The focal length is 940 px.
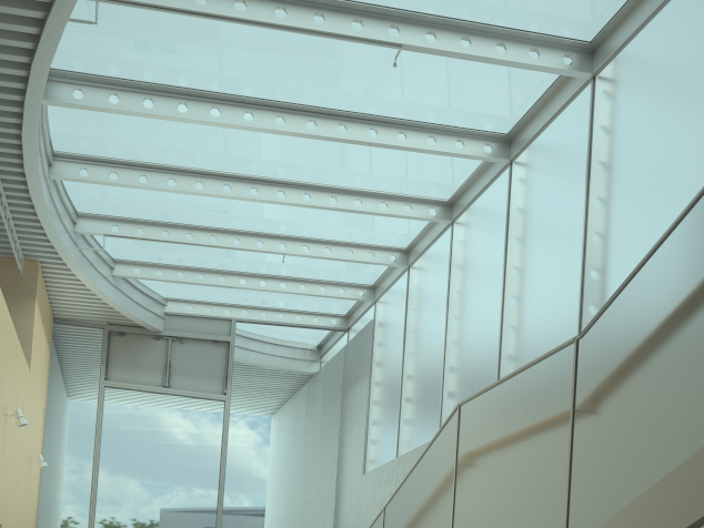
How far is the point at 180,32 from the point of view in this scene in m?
8.69

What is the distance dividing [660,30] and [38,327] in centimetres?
859

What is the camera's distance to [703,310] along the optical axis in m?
3.50

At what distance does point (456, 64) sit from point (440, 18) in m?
0.73

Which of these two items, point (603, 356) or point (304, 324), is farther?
point (304, 324)

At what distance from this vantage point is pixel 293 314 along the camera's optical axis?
16.4 m

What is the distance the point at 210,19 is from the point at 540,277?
11.4 feet

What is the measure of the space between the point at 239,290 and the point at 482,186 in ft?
18.3

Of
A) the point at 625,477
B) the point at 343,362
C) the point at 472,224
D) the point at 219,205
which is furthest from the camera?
the point at 343,362

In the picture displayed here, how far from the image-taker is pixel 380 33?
27.4 ft

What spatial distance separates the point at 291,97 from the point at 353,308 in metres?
6.89

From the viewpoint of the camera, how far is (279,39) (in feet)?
28.7

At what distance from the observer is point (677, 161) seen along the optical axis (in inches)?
278

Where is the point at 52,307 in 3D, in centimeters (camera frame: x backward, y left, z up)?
(-1481, 448, -67)

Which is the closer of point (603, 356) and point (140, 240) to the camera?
point (603, 356)

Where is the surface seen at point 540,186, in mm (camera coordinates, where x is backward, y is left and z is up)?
(-9440, -1753, 672)

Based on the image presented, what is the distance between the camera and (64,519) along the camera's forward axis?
14410 millimetres

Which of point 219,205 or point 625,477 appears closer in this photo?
point 625,477

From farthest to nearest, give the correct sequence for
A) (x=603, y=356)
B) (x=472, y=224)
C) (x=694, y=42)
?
(x=472, y=224)
(x=694, y=42)
(x=603, y=356)

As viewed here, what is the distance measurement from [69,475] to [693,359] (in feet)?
42.2

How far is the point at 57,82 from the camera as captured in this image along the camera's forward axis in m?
9.37

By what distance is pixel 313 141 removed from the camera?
1051 centimetres

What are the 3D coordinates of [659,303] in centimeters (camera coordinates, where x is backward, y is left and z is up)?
(-381, -120, -15)
